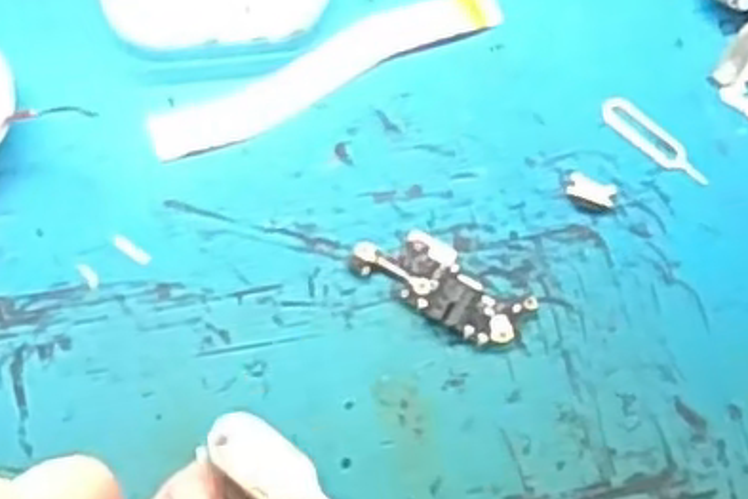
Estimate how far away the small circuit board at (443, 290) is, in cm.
27.9
